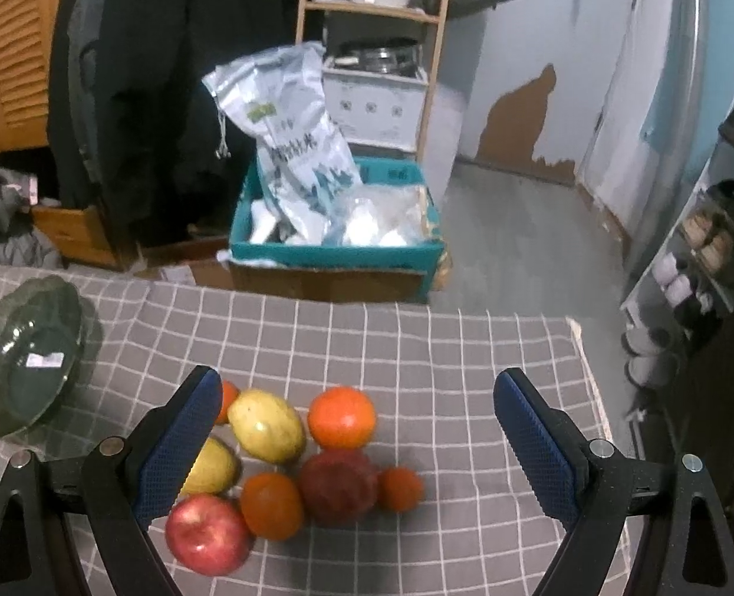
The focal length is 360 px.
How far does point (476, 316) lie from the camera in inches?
17.82

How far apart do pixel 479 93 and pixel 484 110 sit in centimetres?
8.6

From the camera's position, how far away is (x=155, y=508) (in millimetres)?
64

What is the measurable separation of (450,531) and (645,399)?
91.5cm

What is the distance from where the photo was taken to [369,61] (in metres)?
0.711

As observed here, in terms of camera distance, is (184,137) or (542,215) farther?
(542,215)

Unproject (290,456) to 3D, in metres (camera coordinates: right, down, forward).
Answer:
(-0.069, 0.148, 0.310)

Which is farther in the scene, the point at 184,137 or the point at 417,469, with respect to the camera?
the point at 184,137

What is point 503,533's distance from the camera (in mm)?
289

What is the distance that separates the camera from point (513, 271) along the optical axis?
1129mm

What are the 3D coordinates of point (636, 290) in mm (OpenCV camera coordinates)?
(918, -7, 993)

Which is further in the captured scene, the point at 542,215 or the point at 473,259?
the point at 542,215

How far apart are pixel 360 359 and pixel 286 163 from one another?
340mm

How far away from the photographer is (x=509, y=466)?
34.1 centimetres

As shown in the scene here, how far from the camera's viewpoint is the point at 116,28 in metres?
0.363

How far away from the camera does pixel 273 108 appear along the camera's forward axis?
520 millimetres

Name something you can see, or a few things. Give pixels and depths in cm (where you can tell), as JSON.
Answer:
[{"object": "red apple", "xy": [207, 533], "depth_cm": 21.7}, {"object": "shoe rack", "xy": [729, 229]}, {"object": "dark red fruit", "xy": [338, 486], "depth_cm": 26.1}, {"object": "teal box", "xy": [333, 249], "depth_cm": 55.7}]

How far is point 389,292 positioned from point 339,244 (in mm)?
127
